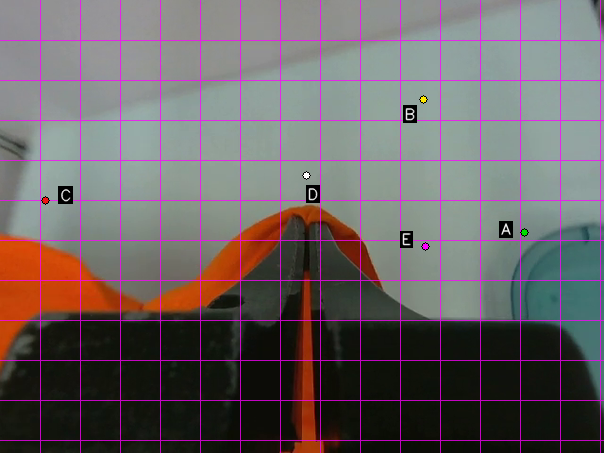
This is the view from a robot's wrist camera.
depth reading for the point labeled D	687mm
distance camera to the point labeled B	621mm
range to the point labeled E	551mm
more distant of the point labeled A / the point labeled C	the point labeled C
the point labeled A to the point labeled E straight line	143mm
